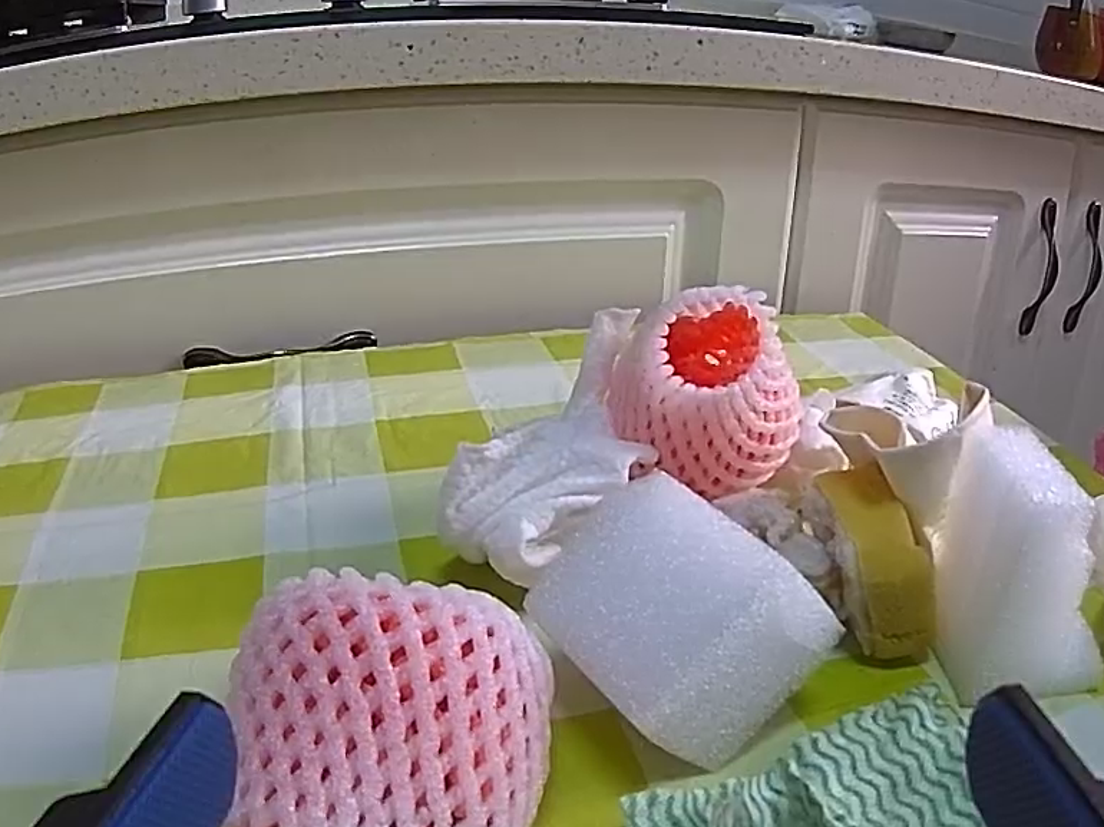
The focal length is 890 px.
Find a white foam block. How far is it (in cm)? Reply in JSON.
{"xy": [681, 619], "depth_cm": 23.4}
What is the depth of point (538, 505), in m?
0.306
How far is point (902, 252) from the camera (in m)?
0.672
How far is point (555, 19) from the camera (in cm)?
48.7
